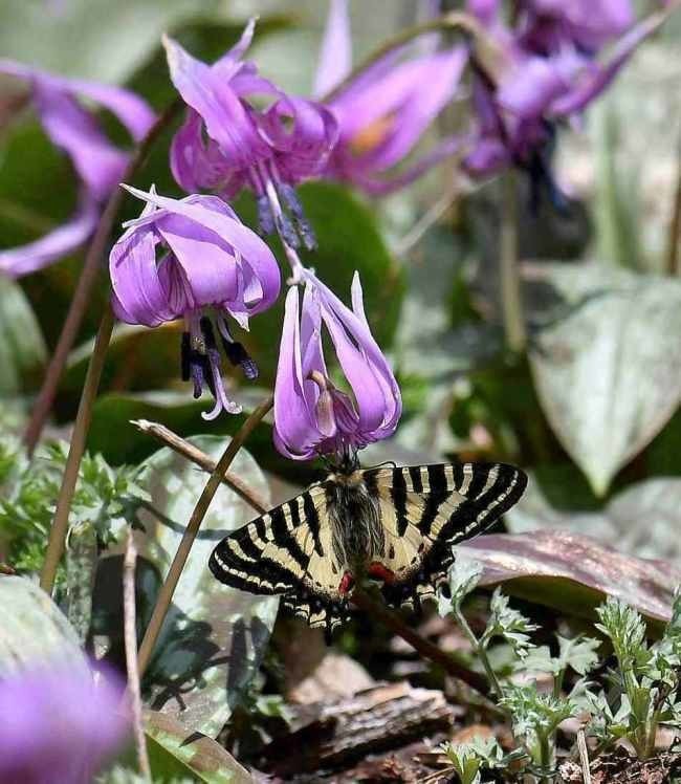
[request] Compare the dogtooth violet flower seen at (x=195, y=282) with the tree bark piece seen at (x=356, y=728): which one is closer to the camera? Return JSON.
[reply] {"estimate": "dogtooth violet flower"}
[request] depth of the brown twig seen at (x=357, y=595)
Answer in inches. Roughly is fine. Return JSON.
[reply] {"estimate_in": 14}
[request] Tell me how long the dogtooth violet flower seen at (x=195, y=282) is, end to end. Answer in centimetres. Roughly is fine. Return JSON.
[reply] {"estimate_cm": 4}
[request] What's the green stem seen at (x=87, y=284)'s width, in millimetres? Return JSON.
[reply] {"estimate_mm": 3}
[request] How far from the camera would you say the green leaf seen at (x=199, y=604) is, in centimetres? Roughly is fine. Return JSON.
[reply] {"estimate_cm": 36}
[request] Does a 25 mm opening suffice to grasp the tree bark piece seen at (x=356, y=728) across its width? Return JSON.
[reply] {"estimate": true}
